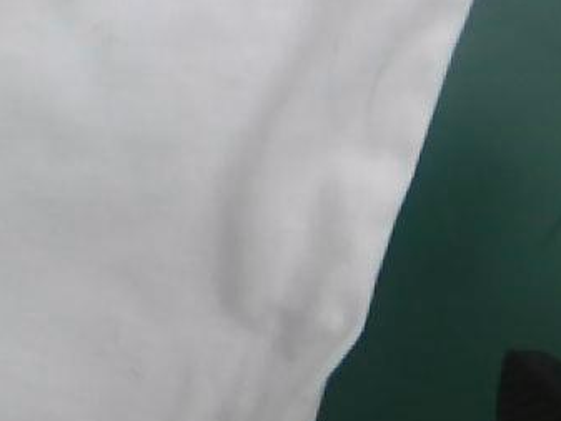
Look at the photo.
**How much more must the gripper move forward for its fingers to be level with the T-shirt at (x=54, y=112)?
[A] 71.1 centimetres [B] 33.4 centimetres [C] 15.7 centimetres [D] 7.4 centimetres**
[D] 7.4 centimetres

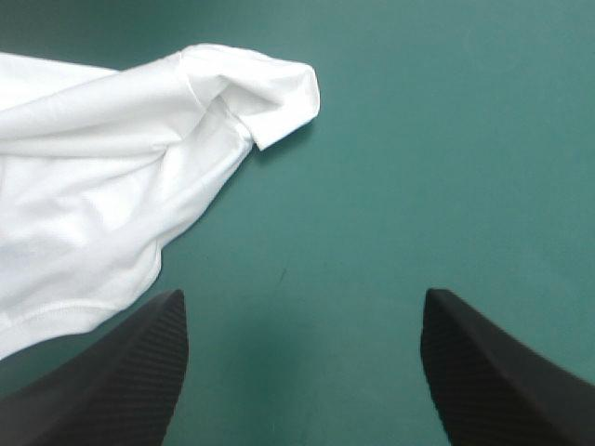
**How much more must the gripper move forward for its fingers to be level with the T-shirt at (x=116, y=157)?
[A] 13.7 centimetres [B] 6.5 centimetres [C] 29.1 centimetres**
[C] 29.1 centimetres

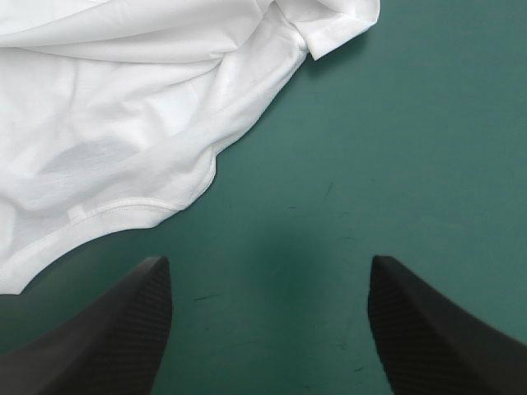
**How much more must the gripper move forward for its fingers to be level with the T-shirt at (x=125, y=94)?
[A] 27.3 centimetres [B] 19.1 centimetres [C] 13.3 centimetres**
[A] 27.3 centimetres

